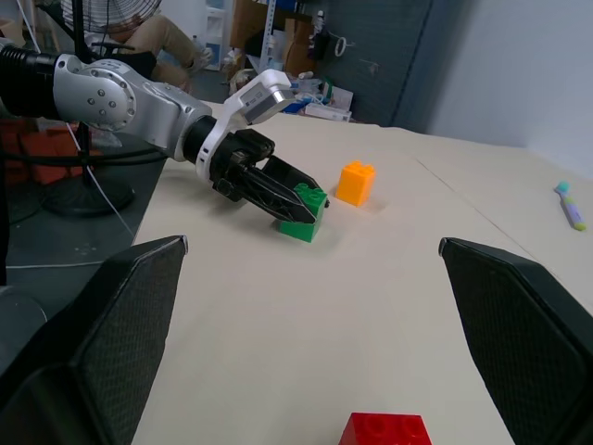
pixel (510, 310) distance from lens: 70 millimeters
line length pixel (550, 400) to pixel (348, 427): 108 millimeters
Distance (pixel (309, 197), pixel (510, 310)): 248 millimeters
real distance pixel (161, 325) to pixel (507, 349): 73 millimeters
